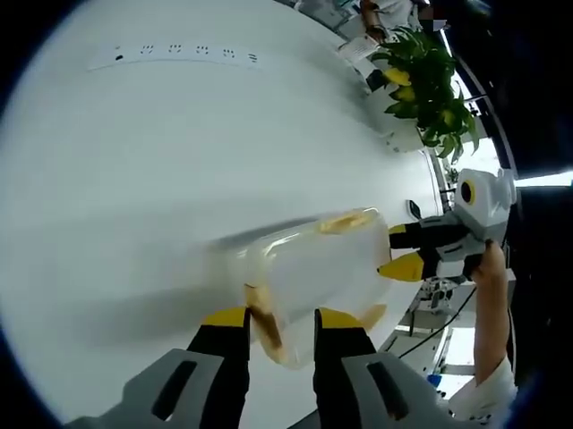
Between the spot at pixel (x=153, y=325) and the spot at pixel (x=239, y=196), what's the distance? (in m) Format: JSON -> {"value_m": 0.150}
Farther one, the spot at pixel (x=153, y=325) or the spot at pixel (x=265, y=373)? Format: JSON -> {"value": "spot at pixel (x=265, y=373)"}
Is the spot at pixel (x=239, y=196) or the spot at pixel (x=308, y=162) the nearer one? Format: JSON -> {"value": "spot at pixel (x=239, y=196)"}
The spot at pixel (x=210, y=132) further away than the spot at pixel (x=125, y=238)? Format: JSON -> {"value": true}
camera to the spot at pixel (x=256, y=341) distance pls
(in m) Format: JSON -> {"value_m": 0.171}
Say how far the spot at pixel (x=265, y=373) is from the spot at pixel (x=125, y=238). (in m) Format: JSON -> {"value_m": 0.204}
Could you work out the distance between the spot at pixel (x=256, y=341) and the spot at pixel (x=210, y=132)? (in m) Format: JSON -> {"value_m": 0.226}
